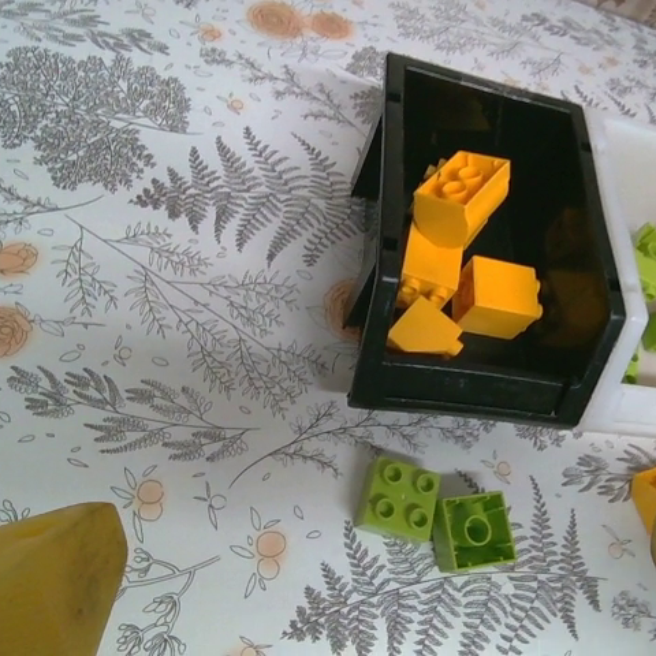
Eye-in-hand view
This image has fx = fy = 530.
Would it be wrong to say the orange-yellow lego seen at (453, 204) is in the right half of the picture?
(A) no
(B) yes
(A)
If the black bin seen at (535, 376) were knocked straight sideways toward the farther of the photo's left and right edges, which edge would it head for, left or right?
(A) right
(B) left
(B)
If this image were a map with north pointing down, which of the green brick seen at (398, 498) or the orange-yellow lego seen at (453, 204) would lie further north?
(A) the orange-yellow lego
(B) the green brick
(B)
Where should a robot be, left or right of the black bin seen at (535, 376), to push it away from the side edge of the picture it's nearest?
(A) left
(B) right
(B)
With y measured upward from the image's bottom edge, is the y of the green brick seen at (398, 498) greater than the y of the orange-yellow lego seen at (453, 204)?
(A) no
(B) yes
(A)
